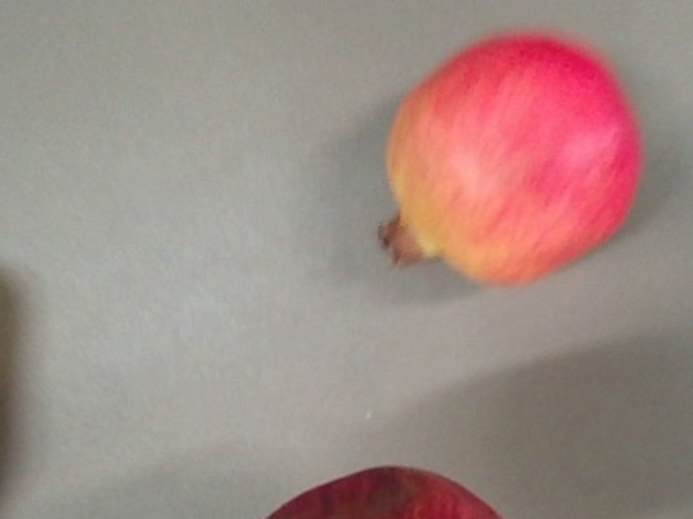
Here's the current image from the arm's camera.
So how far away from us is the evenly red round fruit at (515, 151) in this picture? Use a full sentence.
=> From the look of it, the evenly red round fruit at (515, 151) is 214 millimeters from the camera.
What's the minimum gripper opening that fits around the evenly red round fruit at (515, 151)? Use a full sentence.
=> The evenly red round fruit at (515, 151) measures 76 millimeters across.
